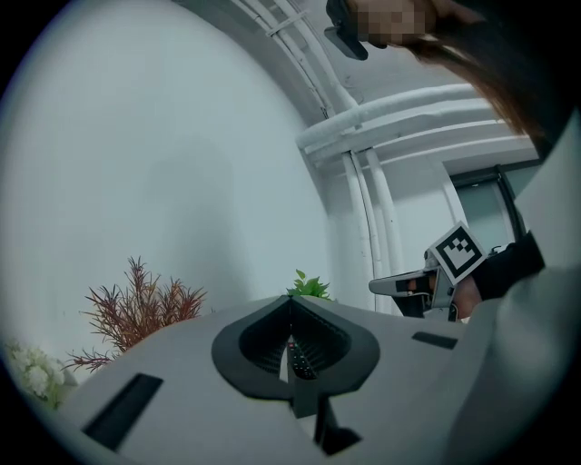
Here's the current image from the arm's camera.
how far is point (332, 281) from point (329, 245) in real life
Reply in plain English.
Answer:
The direct distance between point (329, 245) and point (332, 281) works out to 30.4 centimeters.
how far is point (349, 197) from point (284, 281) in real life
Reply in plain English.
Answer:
The direct distance between point (284, 281) and point (349, 197) works out to 98.9 centimeters.
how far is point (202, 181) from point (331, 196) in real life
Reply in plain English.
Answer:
The direct distance between point (331, 196) and point (202, 181) works out to 117.5 centimeters.
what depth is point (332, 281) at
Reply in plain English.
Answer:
The range from the camera to point (332, 281) is 109.4 centimeters.
